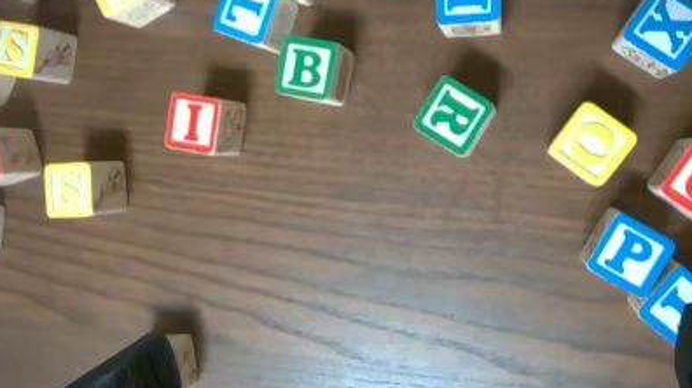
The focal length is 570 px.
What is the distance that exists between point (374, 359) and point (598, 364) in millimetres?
119

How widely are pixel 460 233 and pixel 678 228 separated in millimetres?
110

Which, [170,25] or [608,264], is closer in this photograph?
[608,264]

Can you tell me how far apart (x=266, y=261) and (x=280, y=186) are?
0.04 meters

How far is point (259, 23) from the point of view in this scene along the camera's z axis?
0.967ft

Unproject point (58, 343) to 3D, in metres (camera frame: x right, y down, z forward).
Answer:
(-0.178, 0.093, 0.382)

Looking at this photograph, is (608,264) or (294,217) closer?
(608,264)

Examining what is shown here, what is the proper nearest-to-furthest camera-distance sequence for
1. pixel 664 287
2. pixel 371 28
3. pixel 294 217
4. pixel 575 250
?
pixel 664 287 → pixel 575 250 → pixel 371 28 → pixel 294 217

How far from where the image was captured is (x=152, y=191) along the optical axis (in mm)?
355

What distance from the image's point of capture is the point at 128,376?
0.09m

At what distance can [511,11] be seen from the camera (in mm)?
285

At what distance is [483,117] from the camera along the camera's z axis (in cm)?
26.4

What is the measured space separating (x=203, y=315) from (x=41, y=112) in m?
0.17

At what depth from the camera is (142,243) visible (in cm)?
35.9

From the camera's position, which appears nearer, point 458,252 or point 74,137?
point 458,252

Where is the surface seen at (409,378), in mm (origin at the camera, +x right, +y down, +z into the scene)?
(36, 101, 315)

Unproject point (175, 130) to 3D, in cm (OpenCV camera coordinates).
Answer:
(-9.0, -3.5, 31.3)

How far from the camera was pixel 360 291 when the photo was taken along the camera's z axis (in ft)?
1.05

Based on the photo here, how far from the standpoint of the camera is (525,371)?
29.6 cm

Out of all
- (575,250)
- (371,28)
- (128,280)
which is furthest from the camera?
(128,280)

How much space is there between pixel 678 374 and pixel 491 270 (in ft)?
0.68

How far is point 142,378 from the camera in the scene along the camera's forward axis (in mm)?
91

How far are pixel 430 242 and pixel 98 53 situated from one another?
0.764ft
